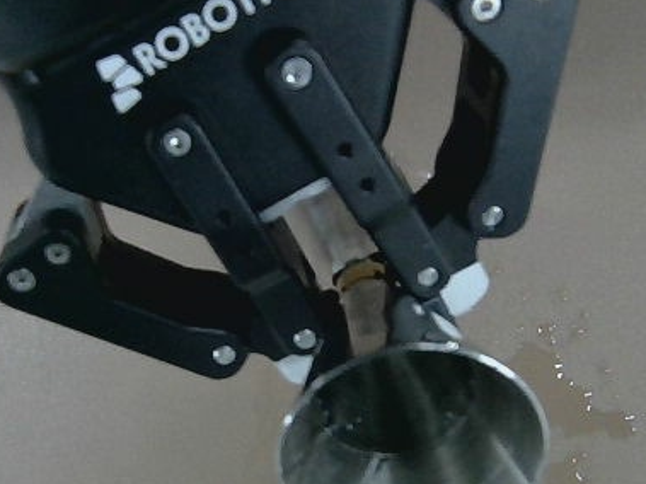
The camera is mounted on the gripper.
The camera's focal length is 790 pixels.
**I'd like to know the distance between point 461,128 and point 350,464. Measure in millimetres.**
76mm.

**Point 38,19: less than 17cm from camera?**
Yes.

